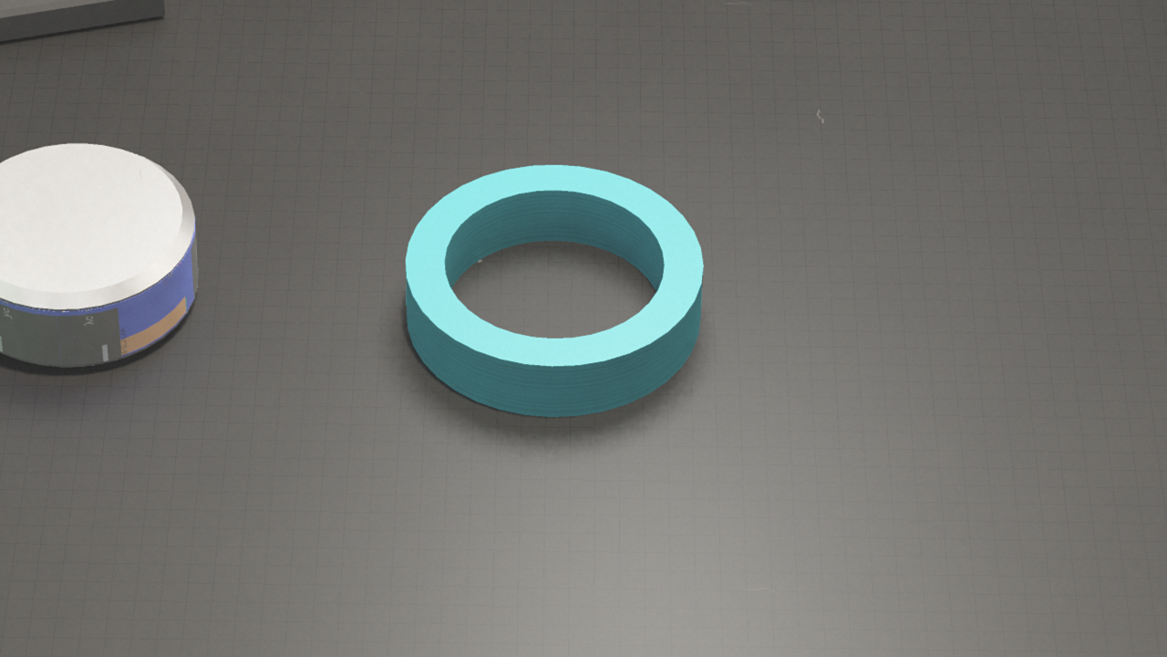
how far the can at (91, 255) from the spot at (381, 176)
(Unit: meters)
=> 0.13
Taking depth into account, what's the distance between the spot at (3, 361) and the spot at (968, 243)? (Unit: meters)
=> 0.34
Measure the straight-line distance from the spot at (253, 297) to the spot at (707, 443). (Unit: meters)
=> 0.17
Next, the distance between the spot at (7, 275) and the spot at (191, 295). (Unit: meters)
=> 0.07
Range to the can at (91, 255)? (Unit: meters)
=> 1.43
